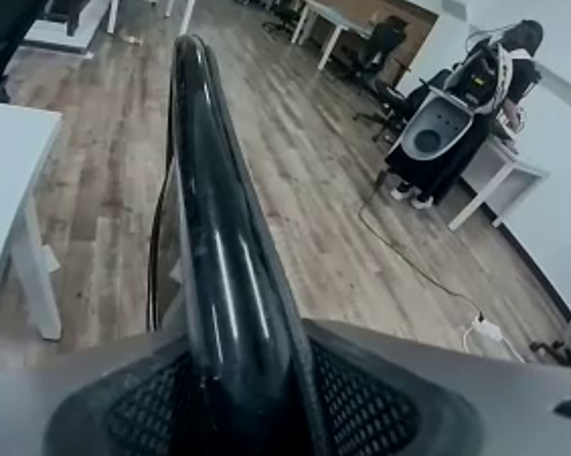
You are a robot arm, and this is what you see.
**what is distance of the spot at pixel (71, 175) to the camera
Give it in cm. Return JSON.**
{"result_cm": 116.1}

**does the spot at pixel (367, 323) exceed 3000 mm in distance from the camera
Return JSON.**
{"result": false}

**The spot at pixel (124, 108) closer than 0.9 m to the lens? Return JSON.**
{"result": false}

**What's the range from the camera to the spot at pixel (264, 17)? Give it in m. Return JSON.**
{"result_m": 5.086}

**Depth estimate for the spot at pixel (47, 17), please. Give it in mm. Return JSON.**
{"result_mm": 1704}

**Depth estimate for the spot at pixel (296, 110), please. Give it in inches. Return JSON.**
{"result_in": 103.6}

